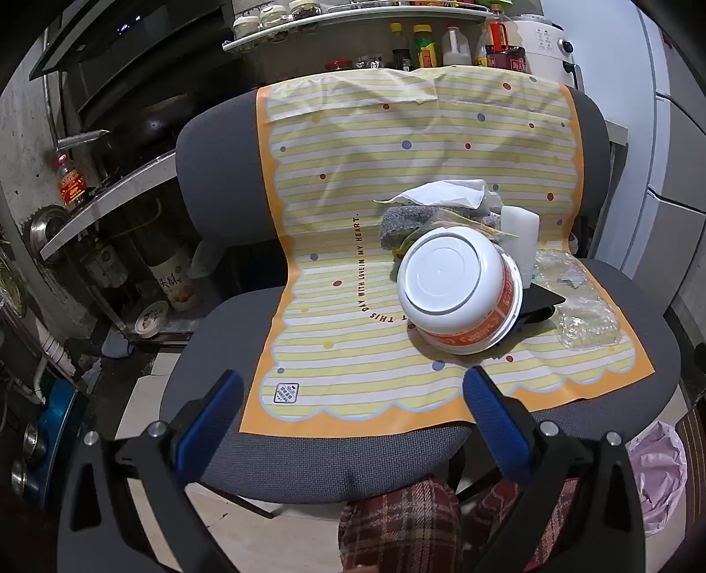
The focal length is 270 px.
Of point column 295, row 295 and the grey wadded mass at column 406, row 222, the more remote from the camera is point column 295, row 295.
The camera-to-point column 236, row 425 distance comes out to 0.282 meters.
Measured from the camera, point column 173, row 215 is 0.940 meters away.
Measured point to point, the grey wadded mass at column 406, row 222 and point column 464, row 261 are 0.122 meters apart.
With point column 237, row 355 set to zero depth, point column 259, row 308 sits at 0.081 meters.
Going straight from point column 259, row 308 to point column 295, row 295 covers 0.067 meters.
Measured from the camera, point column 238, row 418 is 0.290 meters away.
